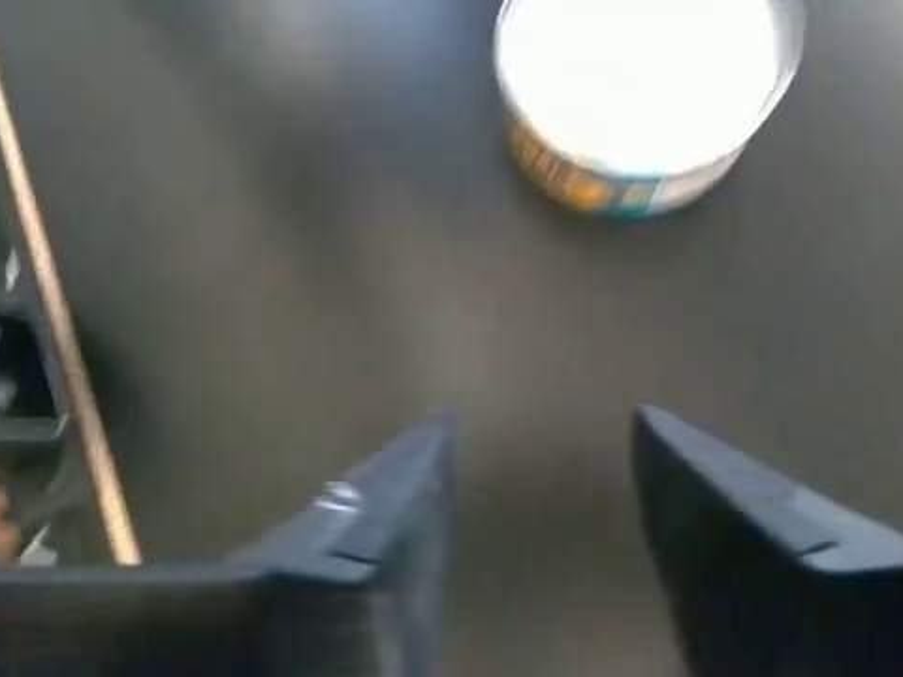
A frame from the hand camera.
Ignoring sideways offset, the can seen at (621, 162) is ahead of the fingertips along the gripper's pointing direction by 3.0 in.
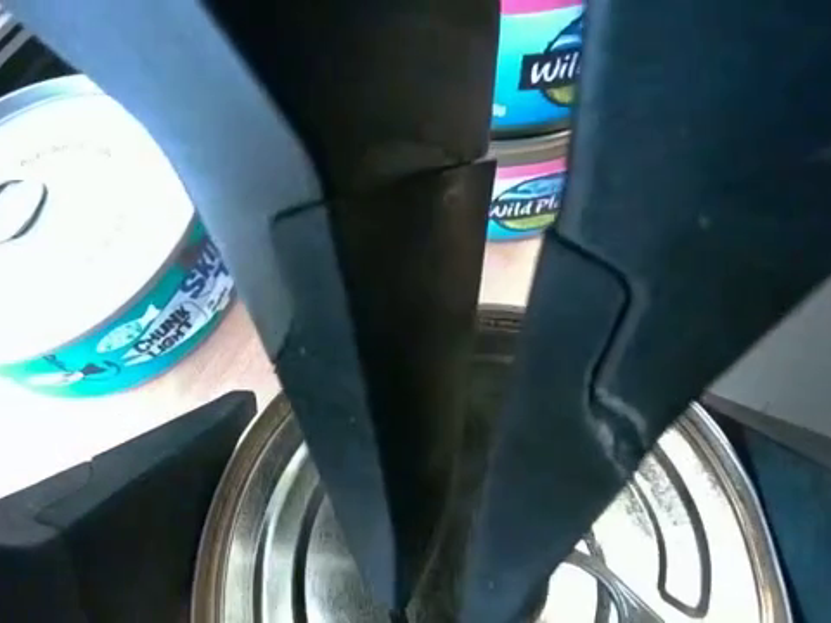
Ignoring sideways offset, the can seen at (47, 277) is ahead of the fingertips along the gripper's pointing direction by 1.2 in.
